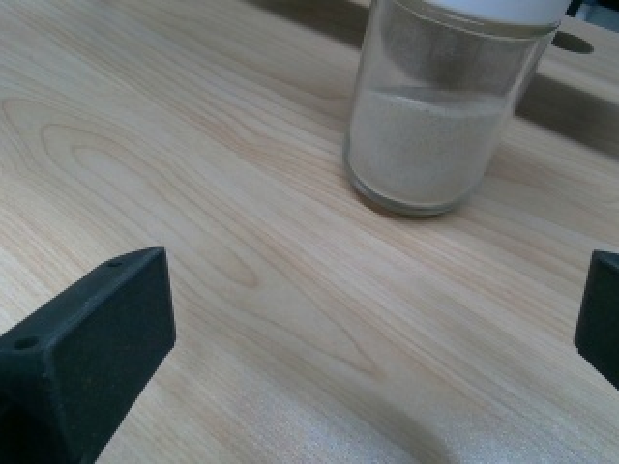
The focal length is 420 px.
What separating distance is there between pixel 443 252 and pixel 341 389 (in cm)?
5.0

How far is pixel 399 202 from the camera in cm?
11.5

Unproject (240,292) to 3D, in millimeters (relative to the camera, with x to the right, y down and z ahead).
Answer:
(-16, 14, 98)

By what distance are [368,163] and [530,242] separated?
5.4cm

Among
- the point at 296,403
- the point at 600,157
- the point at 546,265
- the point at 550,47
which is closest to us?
the point at 296,403

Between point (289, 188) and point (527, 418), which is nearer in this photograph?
point (527, 418)

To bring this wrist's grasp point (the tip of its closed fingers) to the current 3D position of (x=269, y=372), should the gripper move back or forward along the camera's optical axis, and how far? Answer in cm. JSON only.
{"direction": "back", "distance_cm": 2.6}

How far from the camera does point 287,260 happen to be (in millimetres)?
106

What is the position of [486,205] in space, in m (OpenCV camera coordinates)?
(0.056, -0.008, 0.130)

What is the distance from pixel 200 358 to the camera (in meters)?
0.086

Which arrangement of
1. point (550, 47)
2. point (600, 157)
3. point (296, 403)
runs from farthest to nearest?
point (550, 47)
point (600, 157)
point (296, 403)

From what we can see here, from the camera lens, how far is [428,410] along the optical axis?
8.3 cm

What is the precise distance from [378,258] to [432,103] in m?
0.041

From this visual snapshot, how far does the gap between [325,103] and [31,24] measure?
12.5 cm

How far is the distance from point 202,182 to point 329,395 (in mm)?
70

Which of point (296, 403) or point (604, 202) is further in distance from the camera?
point (604, 202)

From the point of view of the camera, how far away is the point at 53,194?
0.113 metres

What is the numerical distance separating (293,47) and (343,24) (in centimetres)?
4.7

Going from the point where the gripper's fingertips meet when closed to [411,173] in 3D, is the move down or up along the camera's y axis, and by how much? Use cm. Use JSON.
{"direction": "up", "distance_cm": 2.2}

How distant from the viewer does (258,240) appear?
10.9 cm

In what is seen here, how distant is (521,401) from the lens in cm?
8.6

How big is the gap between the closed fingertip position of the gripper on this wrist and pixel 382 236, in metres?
0.008

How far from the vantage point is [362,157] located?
115mm

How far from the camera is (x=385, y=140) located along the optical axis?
0.106 metres

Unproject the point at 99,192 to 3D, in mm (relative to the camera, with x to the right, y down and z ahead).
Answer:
(-56, -11, 115)

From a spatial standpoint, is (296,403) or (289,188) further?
(289,188)

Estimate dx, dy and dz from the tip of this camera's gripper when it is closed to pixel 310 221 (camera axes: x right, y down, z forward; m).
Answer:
(-0.016, -0.009, 0.005)
